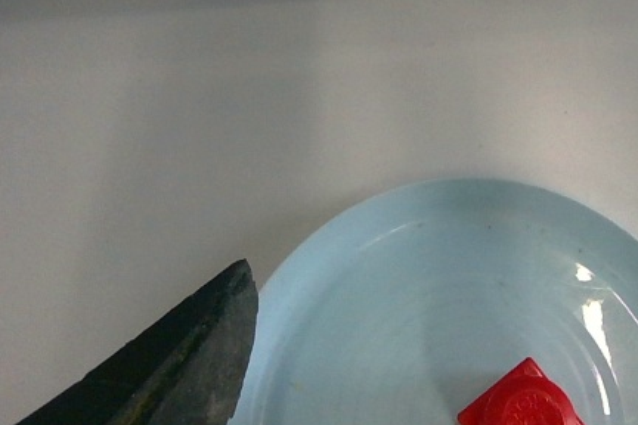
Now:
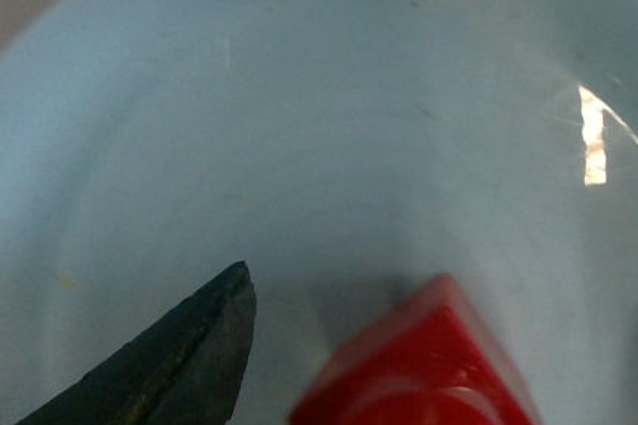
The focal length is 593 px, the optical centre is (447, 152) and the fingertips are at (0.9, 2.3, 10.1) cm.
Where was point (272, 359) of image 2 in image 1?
out of view
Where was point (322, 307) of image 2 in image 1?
[450, 393]
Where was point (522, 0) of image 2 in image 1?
[546, 222]
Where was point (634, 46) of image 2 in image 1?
[607, 243]
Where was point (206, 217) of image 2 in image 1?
[381, 345]
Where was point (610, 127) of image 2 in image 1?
[600, 288]
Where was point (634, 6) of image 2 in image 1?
[604, 223]
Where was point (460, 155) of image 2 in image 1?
[520, 305]
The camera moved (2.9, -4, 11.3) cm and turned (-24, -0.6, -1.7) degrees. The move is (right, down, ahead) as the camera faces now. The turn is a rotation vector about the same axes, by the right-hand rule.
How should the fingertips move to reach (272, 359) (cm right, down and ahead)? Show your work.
In image 1: out of view, so can't triangulate
Estimated depth ≈ 12.9 cm
Right of the camera = (x - centre x) * depth / focal length = (272 - 447) * 12.9 / 593 = -3.8 cm
Down from the camera = (y - centre y) * depth / focal length = (359 - 152) * 12.9 / 593 = 4.5 cm
From the fingertips = (right, down, depth) - fingertips = (-3.8, 4.5, 12.9) - (0.9, 2.3, 10.1) = (-4.7, 2.2, 2.8) cm
Is that point where the fingertips would close? no
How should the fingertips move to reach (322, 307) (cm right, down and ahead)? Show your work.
In image 1: (450, 393)
Lens distortion: small
Without the rotation = (450, 393) rotated by (24, 0.6, 1.7) degrees = (453, 133)
Parallax in y = 133 - 307 = -174 px
Pixels from centre = 133 - 152 = -19 px
Depth = (focal length * move down - pixels from centre * move ahead) / parallax = (593 * (-4) - (-19) * 11.3) / (-174) = (-2372 - (-214.7)) / (-174) = -2157.3 / (-174) = 12.4 cm
Right of the camera = (x - centre x) * depth / focal length = (322 - 447) * 12.4 / 593 = -2.6 cm
Down from the camera = (y - centre y) * depth / focal length = (307 - 152) * 12.4 / 593 = 3.2 cm
From the fingertips = (right, down, depth) - fingertips = (-2.6, 3.2, 12.4) - (0.9, 2.3, 10.1) = (-3.5, 0.9, 2.3) cm
Is that point where the fingertips would close? no
